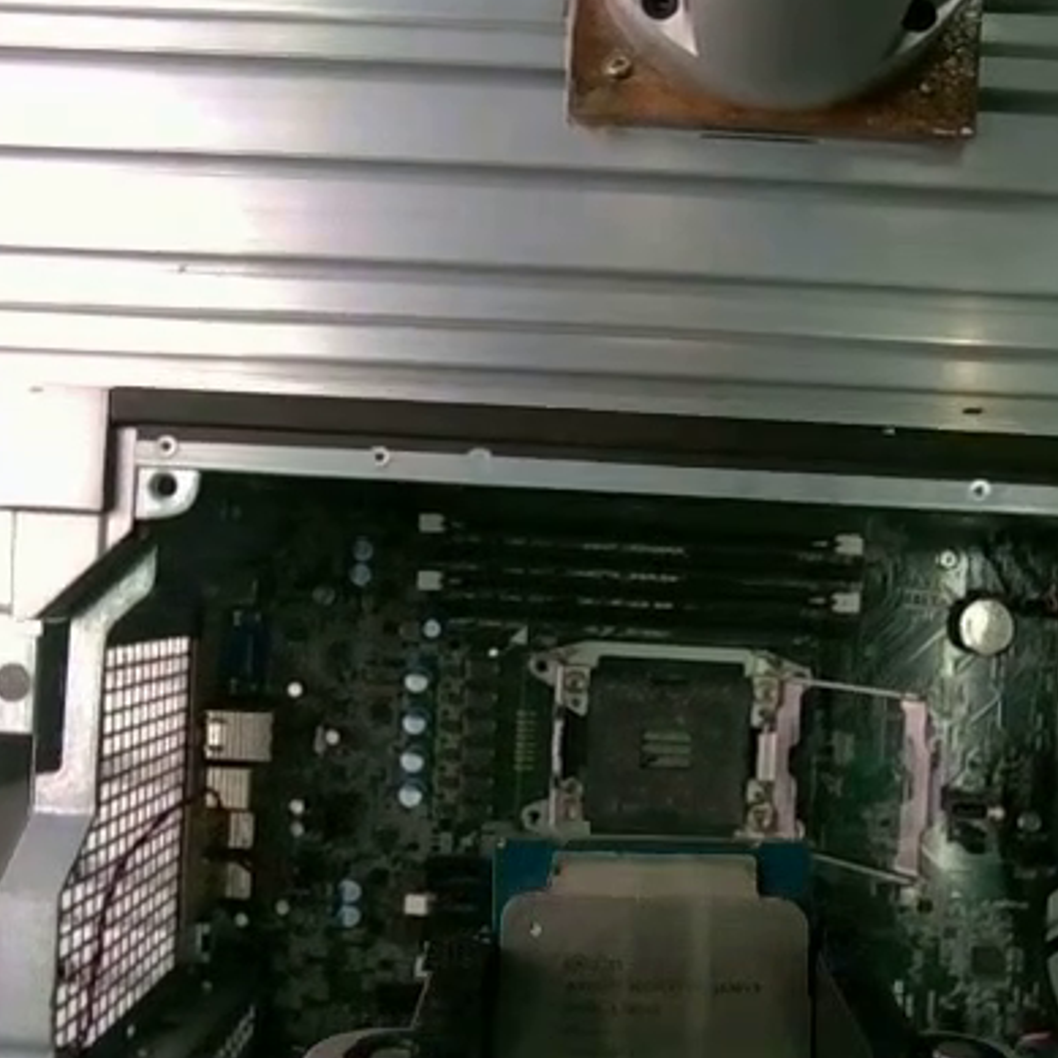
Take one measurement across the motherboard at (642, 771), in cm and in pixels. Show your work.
True size ≈ 29.8 cm
Endpoints: (218, 761), (1053, 782)
Size in pixels = √((1053 - 218)² + (782 - 761)²) = 835 px
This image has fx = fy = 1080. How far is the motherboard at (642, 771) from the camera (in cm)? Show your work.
Distance from the camera = focal length × true size / size in pixels = 1080 × 29.8 / 835 = 38.5 cm
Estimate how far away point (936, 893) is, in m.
0.394
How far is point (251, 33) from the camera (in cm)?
42.4
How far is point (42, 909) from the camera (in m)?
0.245
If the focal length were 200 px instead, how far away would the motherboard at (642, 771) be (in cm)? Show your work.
Distance from the camera = focal length × true size / size in pixels = 200 × 29.8 / 835 = 7.1 cm
